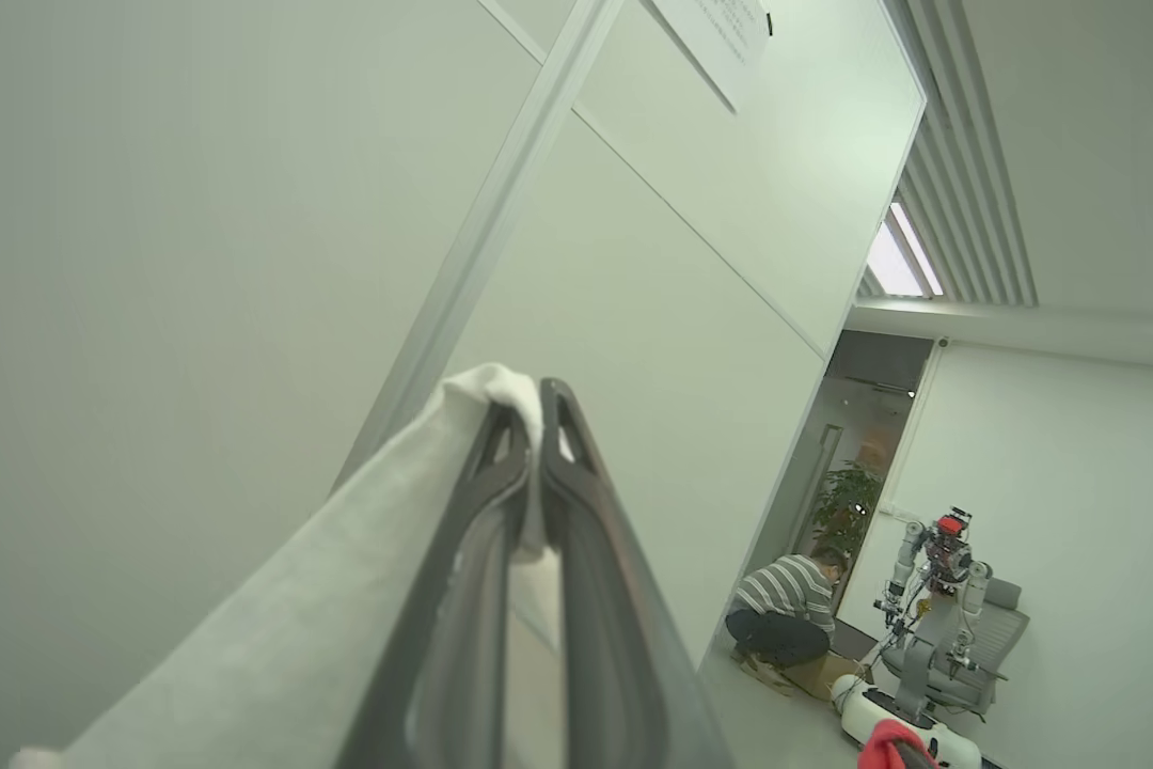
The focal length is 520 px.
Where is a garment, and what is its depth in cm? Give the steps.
Location: (784, 589)
Endpoints: (783, 614), (798, 555)
Apparent span = √((798 − 783)² + (614 − 555)²) = 61 px
Physical span ≈ 30.8 cm
Distance from the camera = focal length × physical span / apparent span = 520 × 30.8 / 61 = 262.6 cm
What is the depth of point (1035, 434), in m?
2.70
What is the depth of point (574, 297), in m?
0.73
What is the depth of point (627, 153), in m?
0.73
